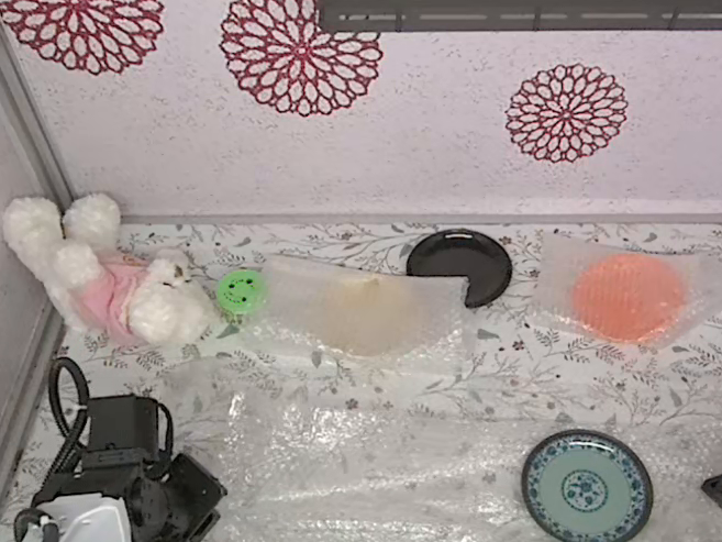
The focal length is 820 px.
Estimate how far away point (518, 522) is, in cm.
93.1
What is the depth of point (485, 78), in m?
1.097
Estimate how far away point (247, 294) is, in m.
1.083
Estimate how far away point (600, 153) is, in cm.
120.0
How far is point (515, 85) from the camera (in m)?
1.105
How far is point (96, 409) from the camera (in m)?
0.718
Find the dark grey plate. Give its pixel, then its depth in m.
(456, 251), 1.180 m
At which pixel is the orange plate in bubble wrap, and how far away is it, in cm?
(640, 290), 110.8 cm
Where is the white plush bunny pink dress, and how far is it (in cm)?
(93, 283), 99.6 cm
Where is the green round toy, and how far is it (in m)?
(243, 291), 1.091 m
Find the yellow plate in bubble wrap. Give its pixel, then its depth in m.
(341, 310), 1.097 m
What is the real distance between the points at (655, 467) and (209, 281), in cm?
65.1
